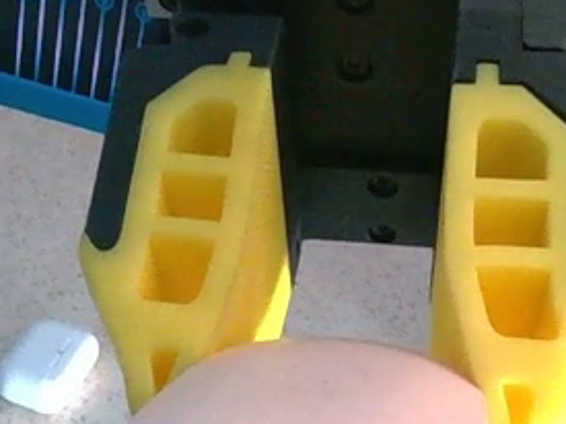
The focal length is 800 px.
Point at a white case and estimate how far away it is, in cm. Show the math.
Location: (48, 367)
Edges: (29, 411), (62, 322)
Apparent span = sqrt((62 - 29)**2 + (411 - 322)**2) = 95 px
Physical span ~ 5.4 cm
Distance from the camera = focal length * physical span / apparent span = 800 * 5.4 / 95 = 45.5 cm
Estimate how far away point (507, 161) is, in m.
0.125
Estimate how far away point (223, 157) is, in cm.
13.3
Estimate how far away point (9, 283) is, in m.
0.511
